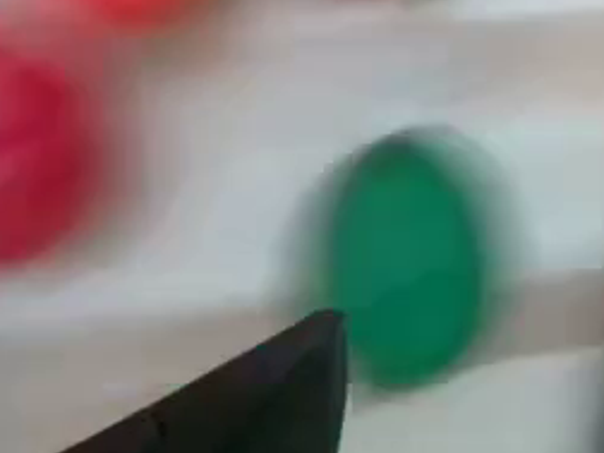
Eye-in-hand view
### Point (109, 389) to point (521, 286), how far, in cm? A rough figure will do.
15

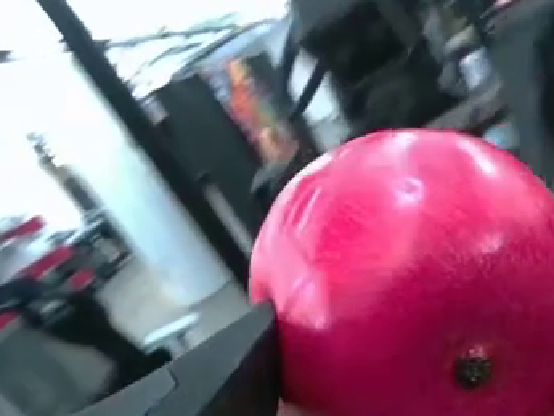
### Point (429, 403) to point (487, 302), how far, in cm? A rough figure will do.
2

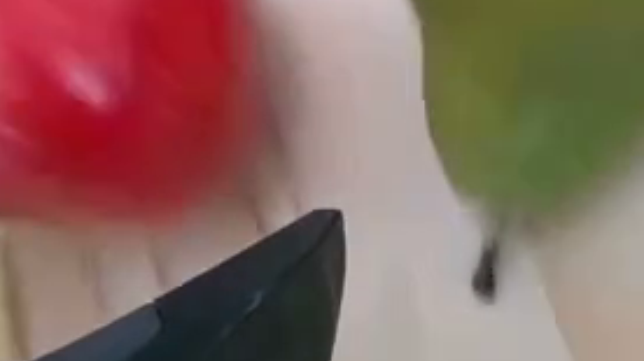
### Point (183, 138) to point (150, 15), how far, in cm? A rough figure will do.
2

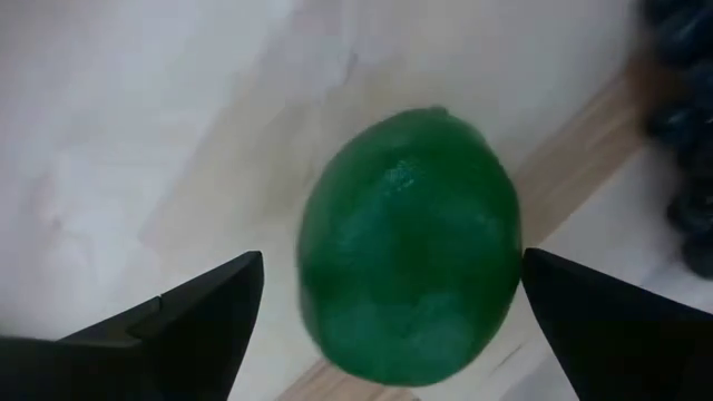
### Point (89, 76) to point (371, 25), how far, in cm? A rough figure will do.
11

